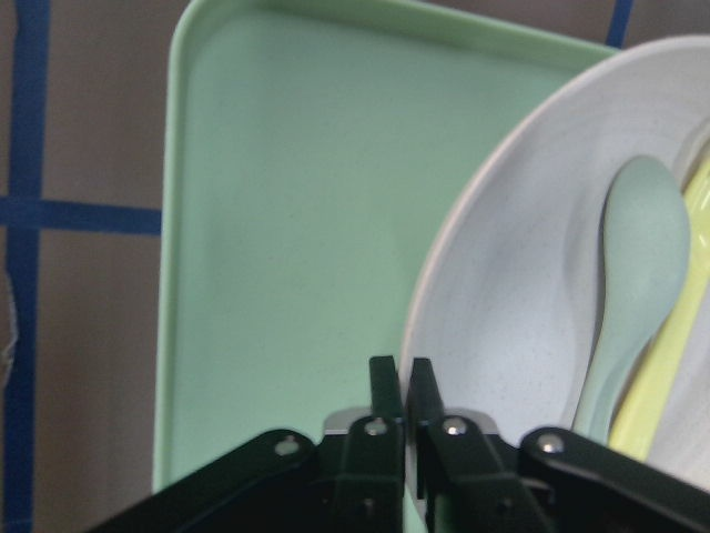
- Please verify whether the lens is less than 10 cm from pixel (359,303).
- No
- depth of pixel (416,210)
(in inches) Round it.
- Roughly 9 in from the viewpoint.
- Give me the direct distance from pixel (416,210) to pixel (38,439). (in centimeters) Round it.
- Just about 18 cm.
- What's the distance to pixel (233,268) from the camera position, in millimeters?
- I'd say 208 mm.
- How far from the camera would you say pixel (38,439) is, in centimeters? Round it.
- 20 cm, roughly.
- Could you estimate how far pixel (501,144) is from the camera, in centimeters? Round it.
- 15 cm, roughly.
